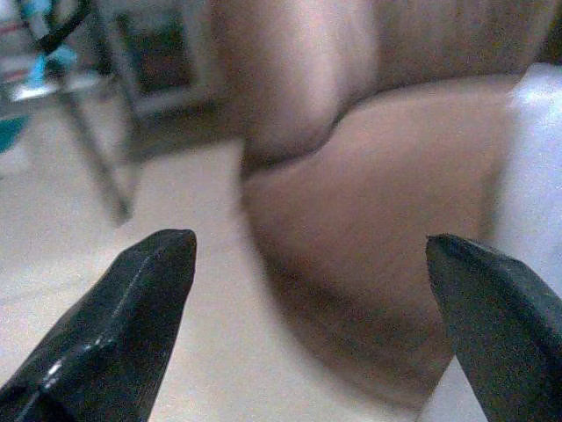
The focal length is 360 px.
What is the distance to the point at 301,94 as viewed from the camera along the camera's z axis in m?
0.458

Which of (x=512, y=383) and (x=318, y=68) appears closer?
(x=512, y=383)

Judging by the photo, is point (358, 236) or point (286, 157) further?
point (286, 157)

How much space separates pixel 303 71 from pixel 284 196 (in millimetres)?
161

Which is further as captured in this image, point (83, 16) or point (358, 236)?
point (83, 16)

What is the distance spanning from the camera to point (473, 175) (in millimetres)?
408

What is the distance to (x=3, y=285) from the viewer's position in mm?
855

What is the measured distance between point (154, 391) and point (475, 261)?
0.075 meters

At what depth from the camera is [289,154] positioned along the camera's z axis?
0.500 meters

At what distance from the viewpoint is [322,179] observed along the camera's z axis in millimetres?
463

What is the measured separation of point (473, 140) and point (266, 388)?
0.520 m

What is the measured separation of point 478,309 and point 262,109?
40.7cm

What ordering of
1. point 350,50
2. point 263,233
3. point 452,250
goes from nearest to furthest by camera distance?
point 452,250
point 263,233
point 350,50

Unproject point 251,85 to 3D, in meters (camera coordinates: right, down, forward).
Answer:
(-0.041, -0.155, 0.434)

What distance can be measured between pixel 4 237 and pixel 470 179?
1.156 metres

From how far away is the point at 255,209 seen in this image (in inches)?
19.25

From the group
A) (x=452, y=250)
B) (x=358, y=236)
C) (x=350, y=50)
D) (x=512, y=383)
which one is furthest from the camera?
(x=350, y=50)

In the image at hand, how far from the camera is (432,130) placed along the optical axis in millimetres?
504

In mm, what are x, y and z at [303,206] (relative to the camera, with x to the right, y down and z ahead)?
(22, -8, 442)

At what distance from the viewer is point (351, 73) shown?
58.9cm

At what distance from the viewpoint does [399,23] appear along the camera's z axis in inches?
23.69

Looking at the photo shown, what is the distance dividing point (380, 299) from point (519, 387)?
1.012 ft

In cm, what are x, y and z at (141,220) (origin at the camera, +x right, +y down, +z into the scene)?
(-40.2, 2.0, 99.5)
